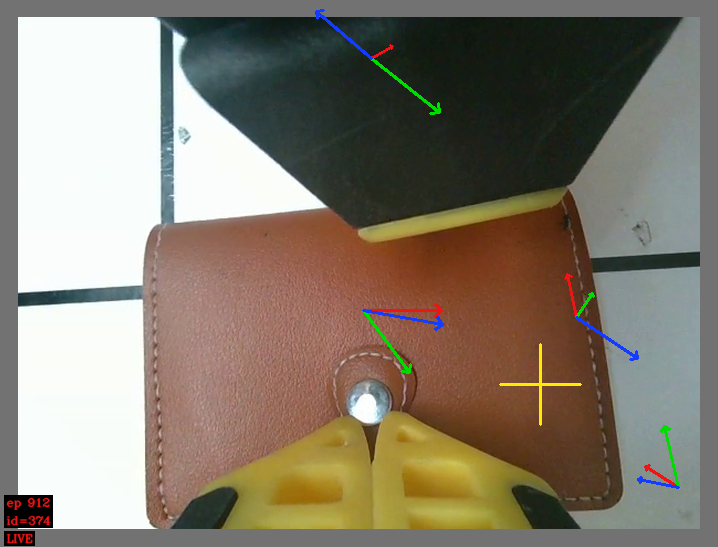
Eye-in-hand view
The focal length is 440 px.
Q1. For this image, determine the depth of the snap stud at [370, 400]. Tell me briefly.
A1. That's 9.7 cm.

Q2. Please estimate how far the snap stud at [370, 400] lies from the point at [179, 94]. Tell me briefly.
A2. ~10.3 cm

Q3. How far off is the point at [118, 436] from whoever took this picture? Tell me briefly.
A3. 12.0 cm, roughly.

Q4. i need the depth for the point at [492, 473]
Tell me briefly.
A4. I'd estimate 6.5 cm.

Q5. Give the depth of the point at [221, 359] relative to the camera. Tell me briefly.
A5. Estimated at 10.5 cm.

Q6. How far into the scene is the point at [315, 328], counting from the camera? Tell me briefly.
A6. I'd estimate 10.4 cm.

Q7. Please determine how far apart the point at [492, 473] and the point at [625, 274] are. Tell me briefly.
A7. They're about 7.7 cm apart.

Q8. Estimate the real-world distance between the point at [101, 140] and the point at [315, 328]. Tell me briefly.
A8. About 8.9 cm, straight-line.

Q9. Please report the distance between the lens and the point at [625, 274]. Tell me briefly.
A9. I'd say 11.5 cm.

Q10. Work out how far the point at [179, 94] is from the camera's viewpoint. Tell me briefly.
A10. Close to 13.0 cm.

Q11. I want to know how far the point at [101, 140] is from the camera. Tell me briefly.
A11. It's 13.0 cm away.

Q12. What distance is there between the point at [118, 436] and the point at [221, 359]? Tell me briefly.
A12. About 4.5 cm apart.

